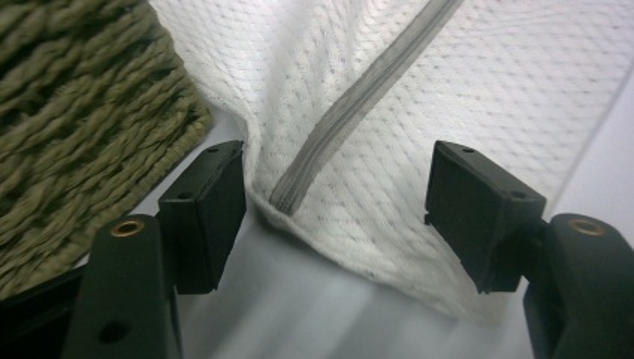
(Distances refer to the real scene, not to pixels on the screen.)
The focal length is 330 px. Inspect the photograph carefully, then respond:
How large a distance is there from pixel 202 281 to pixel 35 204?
0.052 m

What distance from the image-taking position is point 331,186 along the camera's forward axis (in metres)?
0.110

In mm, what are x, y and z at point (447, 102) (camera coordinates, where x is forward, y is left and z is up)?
(132, -53, 32)

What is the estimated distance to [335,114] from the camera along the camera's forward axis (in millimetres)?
119

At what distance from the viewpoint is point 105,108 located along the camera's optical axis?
0.088 m

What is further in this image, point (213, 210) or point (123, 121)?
point (123, 121)

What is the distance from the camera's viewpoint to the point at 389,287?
0.102 m

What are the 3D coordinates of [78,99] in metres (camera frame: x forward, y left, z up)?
(0.080, 0.059, 0.020)

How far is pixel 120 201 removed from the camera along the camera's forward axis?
10.7cm

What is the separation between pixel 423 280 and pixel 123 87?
10.4 centimetres

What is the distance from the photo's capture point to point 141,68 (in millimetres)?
88

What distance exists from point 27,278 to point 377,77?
135mm

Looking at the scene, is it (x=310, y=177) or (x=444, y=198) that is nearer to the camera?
(x=444, y=198)

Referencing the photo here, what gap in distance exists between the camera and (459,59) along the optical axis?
14.2cm

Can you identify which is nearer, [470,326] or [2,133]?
[2,133]

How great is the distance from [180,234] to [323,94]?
7.9 centimetres

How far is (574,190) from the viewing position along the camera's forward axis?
4.53 inches
